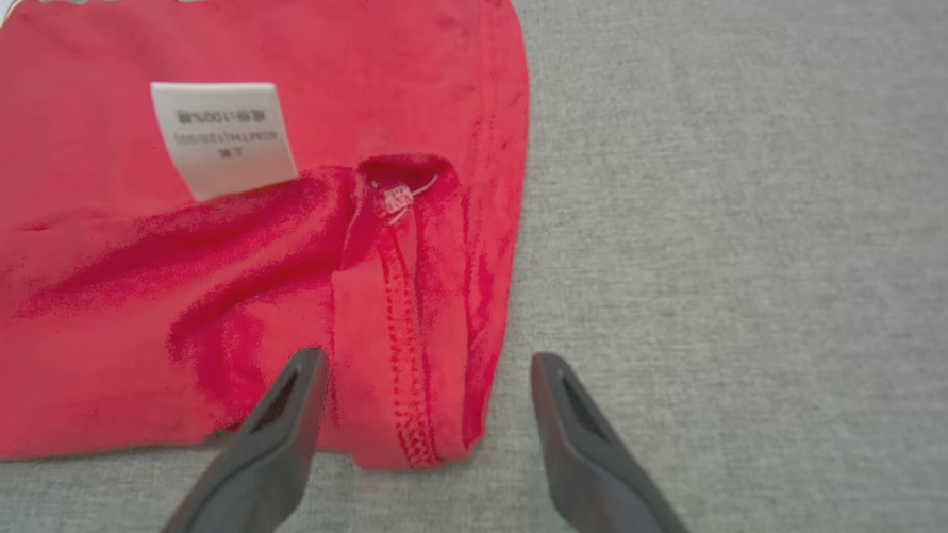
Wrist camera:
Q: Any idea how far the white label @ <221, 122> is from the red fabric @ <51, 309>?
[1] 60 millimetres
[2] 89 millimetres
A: [2]
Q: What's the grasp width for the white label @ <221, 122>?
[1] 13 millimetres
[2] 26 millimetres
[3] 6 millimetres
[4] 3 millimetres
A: [2]
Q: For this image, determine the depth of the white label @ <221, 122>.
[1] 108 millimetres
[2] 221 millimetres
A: [1]
